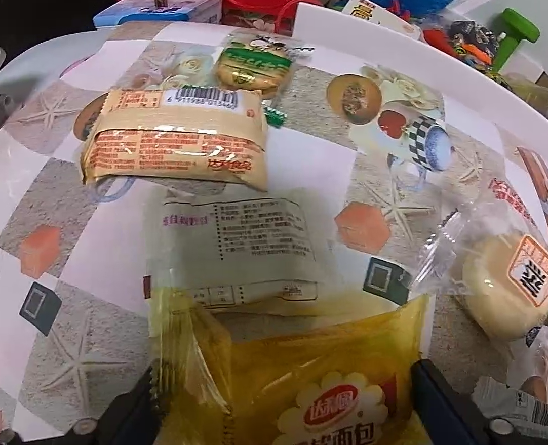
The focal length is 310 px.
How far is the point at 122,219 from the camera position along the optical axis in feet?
0.478

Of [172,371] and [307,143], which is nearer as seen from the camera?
[172,371]

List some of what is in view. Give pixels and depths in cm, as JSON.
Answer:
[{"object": "tan pack", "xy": [175, 138], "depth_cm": 14.0}, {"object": "green-banded cookie", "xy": [253, 65], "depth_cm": 18.3}, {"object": "yellow bread pack", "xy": [291, 411], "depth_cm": 8.6}, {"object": "round bun", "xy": [504, 283], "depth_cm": 10.9}, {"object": "white pack", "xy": [236, 244], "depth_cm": 12.6}]

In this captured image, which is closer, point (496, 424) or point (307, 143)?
point (496, 424)

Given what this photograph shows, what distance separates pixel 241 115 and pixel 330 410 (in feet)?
0.442

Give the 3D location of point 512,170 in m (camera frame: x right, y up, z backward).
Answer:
(0.196, 0.053, -0.202)

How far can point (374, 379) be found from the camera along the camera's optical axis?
0.092 metres

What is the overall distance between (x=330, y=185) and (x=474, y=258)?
8.6 cm

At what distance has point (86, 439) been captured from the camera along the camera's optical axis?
0.184 feet

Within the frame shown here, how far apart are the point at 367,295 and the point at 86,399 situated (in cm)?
13.9

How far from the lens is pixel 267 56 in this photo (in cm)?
18.7

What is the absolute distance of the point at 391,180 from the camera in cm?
17.9

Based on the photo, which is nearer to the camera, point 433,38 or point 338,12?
point 338,12

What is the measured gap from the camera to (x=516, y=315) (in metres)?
0.106

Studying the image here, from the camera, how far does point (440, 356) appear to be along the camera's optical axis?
0.128 m

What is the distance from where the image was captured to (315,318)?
0.131 metres

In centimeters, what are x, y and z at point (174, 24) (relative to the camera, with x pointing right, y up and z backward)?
(-9.2, 18.8, -23.6)

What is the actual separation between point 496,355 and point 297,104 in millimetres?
199
